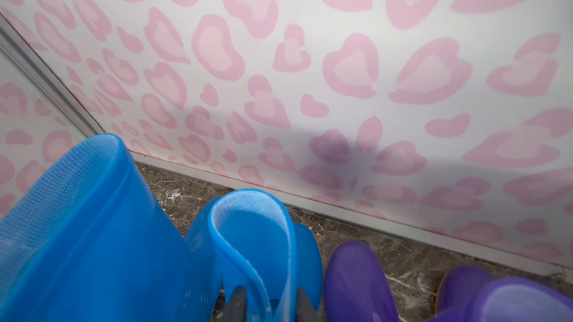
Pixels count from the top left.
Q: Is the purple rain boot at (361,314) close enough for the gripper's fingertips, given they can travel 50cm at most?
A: yes
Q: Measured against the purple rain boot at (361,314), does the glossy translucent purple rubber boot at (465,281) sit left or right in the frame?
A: right
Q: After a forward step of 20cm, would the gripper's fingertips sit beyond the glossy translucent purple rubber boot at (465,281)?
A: yes
